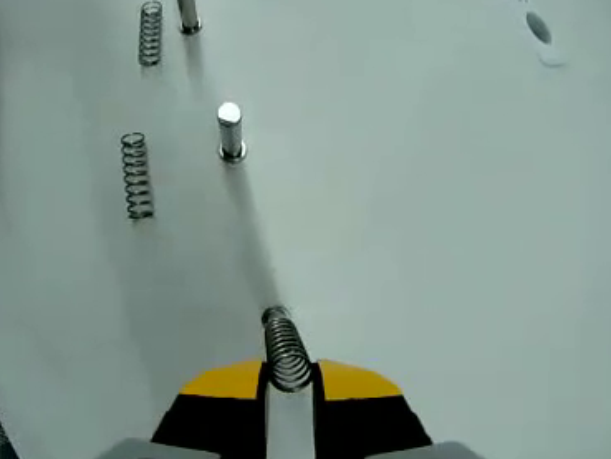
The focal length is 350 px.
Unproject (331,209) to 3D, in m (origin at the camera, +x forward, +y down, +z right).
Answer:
(0.217, -0.012, 0.017)

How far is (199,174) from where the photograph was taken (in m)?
0.205

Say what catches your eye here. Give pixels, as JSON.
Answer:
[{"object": "held spring", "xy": [287, 352]}]

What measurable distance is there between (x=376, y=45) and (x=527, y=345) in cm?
26.9

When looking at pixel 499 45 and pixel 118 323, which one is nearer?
pixel 118 323

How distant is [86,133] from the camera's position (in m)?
0.194

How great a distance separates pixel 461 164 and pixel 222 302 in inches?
7.49

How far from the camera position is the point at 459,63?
9.74 inches

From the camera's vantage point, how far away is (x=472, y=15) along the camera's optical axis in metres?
0.258

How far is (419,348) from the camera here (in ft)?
0.722

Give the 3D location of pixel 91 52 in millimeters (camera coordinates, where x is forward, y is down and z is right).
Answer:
(197, -127, -157)

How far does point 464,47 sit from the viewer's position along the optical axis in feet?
0.822

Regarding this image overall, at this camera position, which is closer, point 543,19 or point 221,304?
point 221,304

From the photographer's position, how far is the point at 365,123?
0.744 feet

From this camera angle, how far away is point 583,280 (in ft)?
0.835

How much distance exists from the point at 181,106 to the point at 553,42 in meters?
0.395

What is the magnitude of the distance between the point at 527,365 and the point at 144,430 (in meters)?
0.293

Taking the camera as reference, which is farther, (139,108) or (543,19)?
(543,19)
